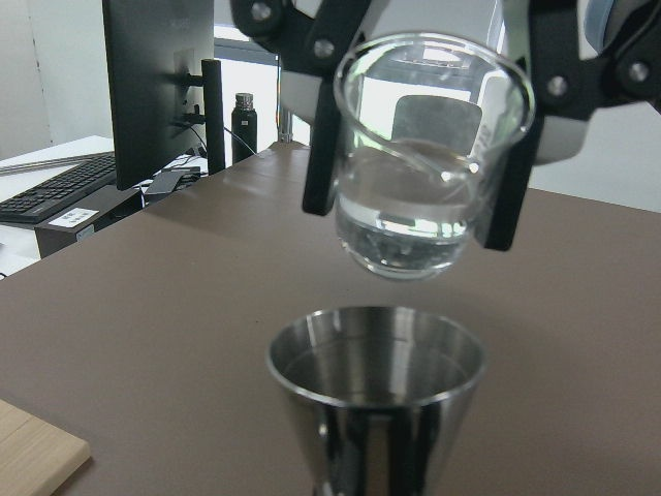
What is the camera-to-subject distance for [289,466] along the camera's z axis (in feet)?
1.38

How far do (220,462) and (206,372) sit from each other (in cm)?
11.8

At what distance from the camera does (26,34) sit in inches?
76.01

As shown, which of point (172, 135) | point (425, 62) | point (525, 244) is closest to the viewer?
point (425, 62)

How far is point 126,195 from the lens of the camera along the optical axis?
40.27 inches

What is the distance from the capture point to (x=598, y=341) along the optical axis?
0.63 meters

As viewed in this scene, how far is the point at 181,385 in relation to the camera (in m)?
0.50

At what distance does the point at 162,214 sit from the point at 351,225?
0.79m

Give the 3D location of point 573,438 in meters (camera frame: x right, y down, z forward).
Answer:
(0.241, 0.187, 0.476)

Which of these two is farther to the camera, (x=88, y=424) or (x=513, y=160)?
(x=88, y=424)

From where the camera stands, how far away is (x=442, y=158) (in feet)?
0.41

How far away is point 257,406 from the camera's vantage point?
0.48 m

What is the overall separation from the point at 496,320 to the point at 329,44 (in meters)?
0.59

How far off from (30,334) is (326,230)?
47.7cm

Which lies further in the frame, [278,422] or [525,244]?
[525,244]

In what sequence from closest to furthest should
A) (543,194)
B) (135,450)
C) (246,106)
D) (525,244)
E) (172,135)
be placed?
(135,450) < (525,244) < (172,135) < (543,194) < (246,106)

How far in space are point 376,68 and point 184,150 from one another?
105.4 centimetres

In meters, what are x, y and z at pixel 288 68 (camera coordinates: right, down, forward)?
(-0.011, -0.049, 0.130)

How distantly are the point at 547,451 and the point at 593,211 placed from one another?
766 mm

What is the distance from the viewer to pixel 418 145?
0.12m

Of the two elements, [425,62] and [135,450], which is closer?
[425,62]

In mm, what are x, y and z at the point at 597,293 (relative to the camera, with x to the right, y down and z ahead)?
(410, 67, 738)

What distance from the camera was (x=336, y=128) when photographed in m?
0.13
